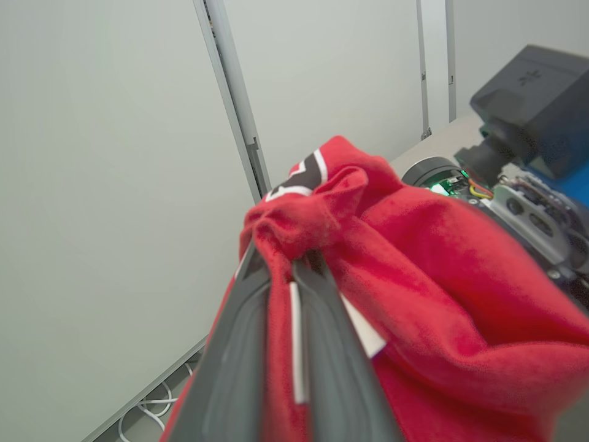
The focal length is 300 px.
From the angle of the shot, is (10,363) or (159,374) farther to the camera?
(159,374)

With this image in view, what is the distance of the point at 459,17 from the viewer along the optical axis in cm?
109.0

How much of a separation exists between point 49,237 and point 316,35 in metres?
0.837

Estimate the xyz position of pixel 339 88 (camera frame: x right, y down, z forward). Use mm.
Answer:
(149, -437, 971)

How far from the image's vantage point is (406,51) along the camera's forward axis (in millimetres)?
1175

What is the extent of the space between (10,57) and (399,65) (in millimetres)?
1190

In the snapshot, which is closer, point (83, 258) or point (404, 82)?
point (83, 258)

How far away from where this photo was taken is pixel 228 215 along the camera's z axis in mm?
781

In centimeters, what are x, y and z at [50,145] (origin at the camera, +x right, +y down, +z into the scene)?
(-41.9, -12.9, 49.4)

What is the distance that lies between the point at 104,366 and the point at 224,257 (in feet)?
1.131

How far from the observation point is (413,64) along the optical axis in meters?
1.230

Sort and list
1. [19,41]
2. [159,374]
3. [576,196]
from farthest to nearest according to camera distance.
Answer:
1. [159,374]
2. [19,41]
3. [576,196]

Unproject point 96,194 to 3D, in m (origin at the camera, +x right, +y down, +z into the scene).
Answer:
(-0.376, -0.051, 0.559)

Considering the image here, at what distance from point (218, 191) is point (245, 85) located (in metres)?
0.278

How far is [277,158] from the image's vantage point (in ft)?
2.839

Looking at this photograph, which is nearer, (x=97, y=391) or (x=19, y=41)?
(x=19, y=41)

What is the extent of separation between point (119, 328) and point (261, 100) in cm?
63.8

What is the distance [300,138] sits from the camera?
90.5cm

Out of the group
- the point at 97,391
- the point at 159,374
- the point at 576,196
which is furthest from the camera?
the point at 159,374

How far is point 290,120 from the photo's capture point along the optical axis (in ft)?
2.844

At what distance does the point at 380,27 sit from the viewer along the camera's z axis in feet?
3.422

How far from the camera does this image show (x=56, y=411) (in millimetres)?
565

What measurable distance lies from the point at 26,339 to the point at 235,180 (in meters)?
0.526
